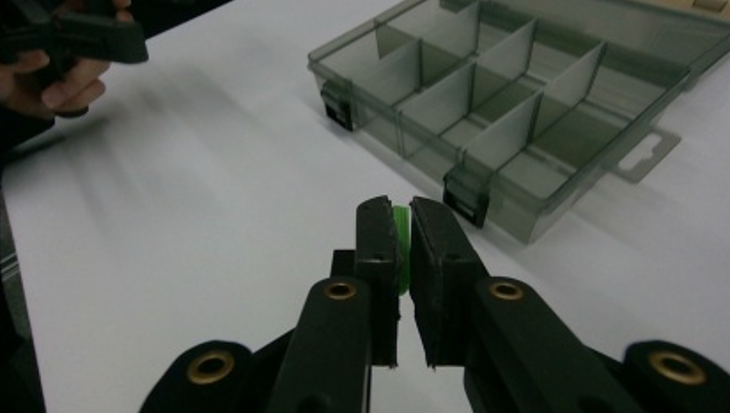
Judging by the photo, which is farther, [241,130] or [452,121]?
[241,130]

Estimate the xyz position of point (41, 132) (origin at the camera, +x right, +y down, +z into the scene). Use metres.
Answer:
(-0.268, -0.062, 0.319)

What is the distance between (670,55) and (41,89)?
0.46m

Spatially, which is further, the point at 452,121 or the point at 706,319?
the point at 452,121

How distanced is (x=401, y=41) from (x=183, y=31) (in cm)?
28.7

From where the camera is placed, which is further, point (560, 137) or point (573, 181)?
point (560, 137)

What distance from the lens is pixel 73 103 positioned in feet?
0.96

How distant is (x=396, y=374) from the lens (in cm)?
17.2

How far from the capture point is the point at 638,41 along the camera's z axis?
0.29 metres

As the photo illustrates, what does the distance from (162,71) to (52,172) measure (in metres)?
0.14

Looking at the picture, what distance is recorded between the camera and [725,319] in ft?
0.54

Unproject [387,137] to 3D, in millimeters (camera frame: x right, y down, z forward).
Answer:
(14, -45, 249)

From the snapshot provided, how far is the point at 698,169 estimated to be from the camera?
213mm

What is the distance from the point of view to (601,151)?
18.0cm

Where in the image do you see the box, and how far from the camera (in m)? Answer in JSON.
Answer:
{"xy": [525, 107], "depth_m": 0.210}

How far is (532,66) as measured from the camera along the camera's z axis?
28.3 centimetres

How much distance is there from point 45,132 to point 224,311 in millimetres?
284

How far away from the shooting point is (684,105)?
9.64 inches
